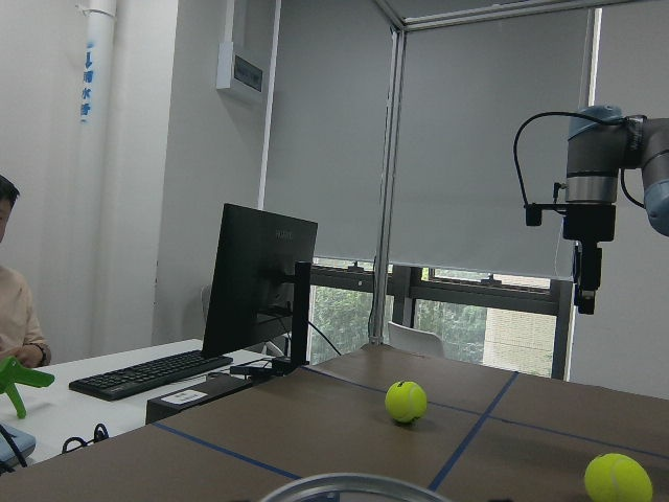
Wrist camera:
Q1. distance camera pixel [170, 37]
I need it in m. A rough figure will do.
A1. approx. 2.3 meters

Q2. Pixel [609, 67] vs pixel [631, 132], which is nearer the lens?
A2. pixel [631, 132]

Q3. At what distance from the camera does pixel [153, 114] appear? I need it in m. A rough figure will do.
A3. approx. 2.3 meters

